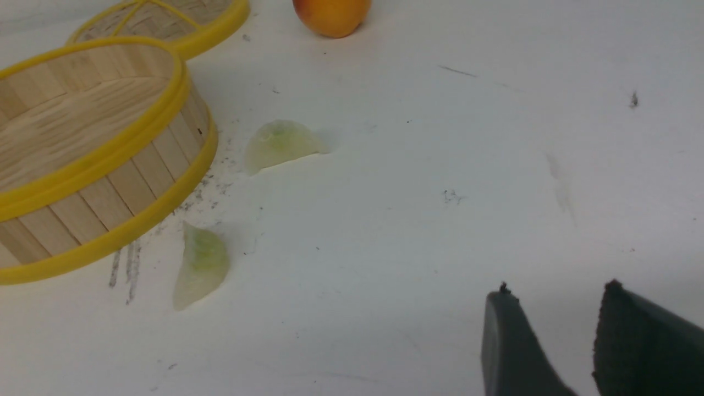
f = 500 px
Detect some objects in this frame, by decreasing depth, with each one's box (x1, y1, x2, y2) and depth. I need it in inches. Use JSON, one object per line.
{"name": "round bamboo steamer basket", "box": [0, 36, 218, 284], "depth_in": 15.6}
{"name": "pale green vegetable slice", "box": [245, 120, 328, 175], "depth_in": 14.5}
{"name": "pale green vegetable slice", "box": [173, 222, 230, 311], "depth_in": 11.7}

